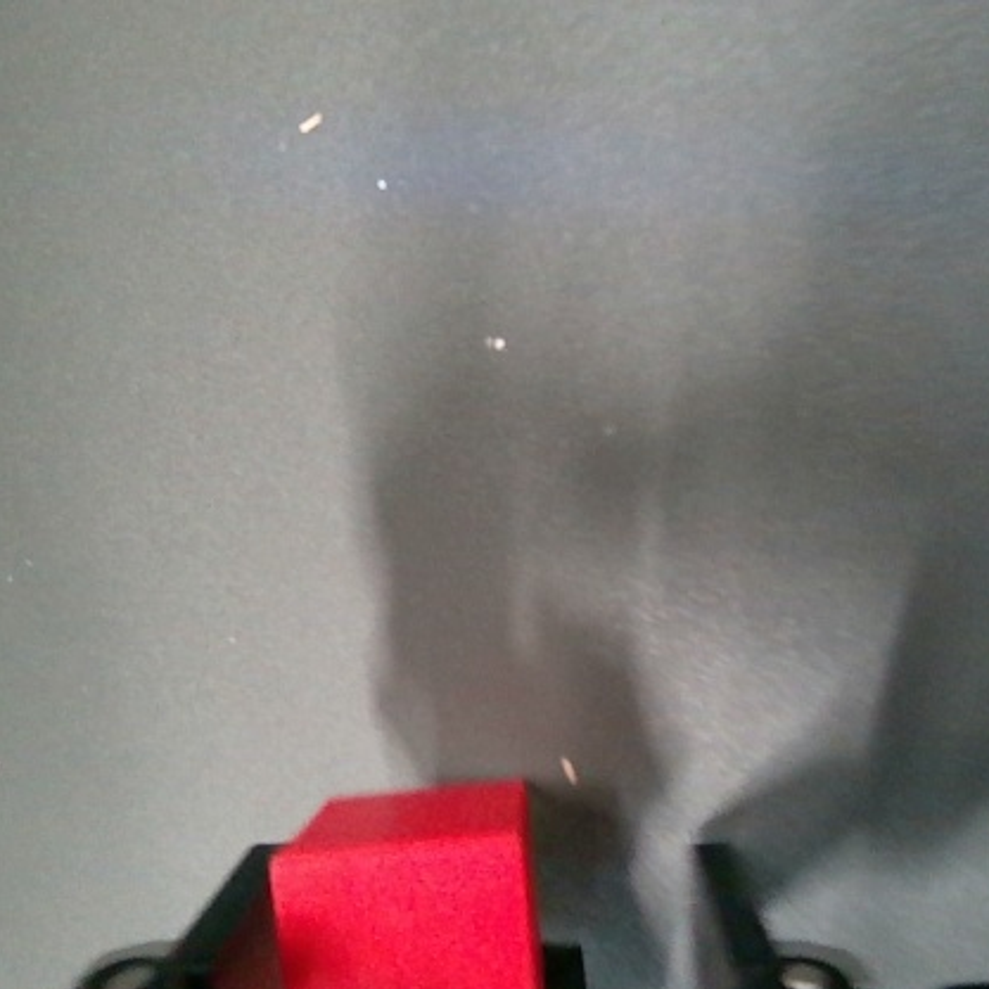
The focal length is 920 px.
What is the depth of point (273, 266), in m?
0.131
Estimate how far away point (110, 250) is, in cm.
14.1
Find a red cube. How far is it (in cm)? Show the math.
Location: (409, 971)
Endpoints: (278, 957), (536, 934)
Size in pixels = √((536 − 278)² + (957 − 934)²) = 259 px
Real size ≈ 3.5 cm
Depth = focal length × real size ÷ size in pixels = 920 × 3.5 ÷ 259 = 12.4 cm
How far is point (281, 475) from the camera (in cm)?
14.8
